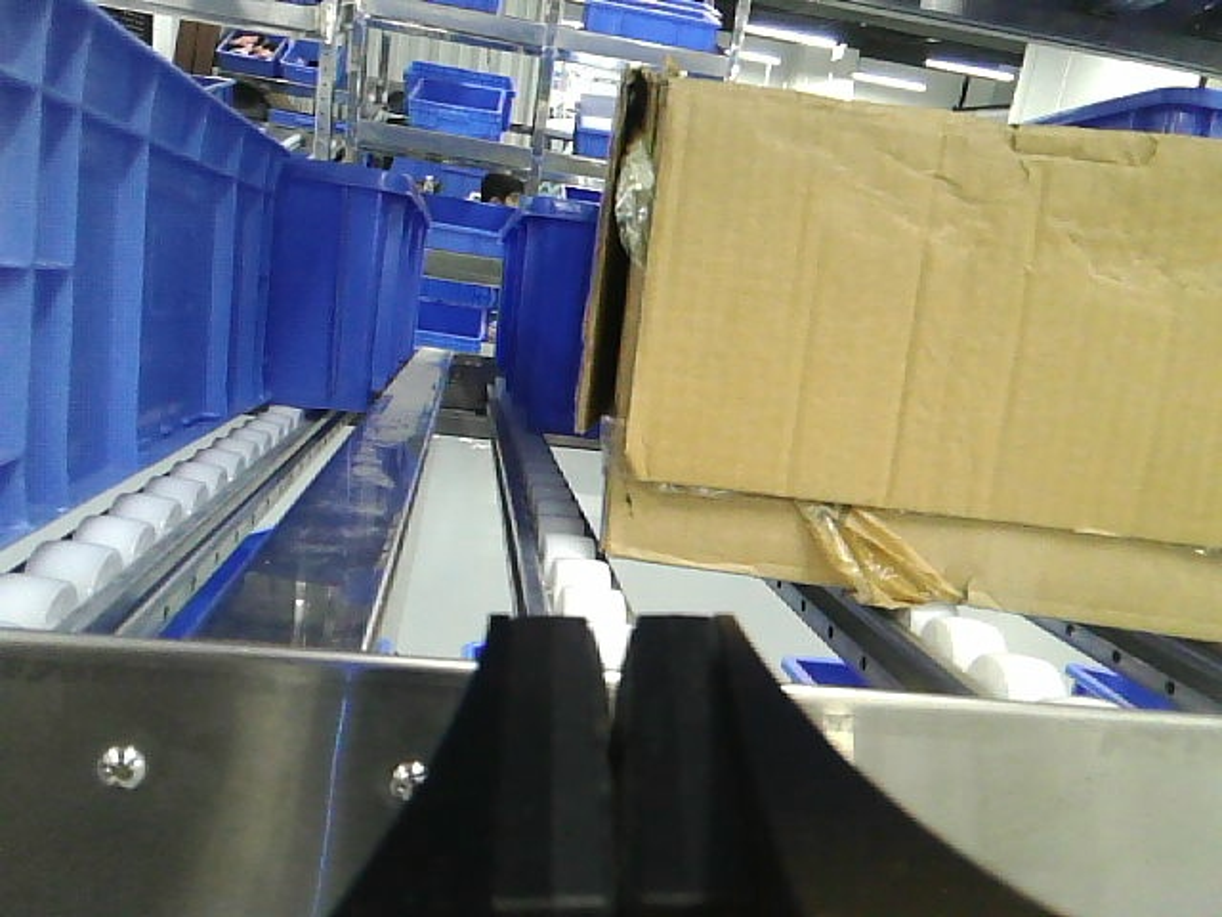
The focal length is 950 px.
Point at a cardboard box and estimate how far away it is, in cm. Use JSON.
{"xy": [898, 325], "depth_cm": 36.9}
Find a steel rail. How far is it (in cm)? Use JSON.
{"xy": [231, 784], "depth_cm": 19.1}
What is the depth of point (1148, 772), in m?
0.23
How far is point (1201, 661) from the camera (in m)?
0.43
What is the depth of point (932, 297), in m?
0.37
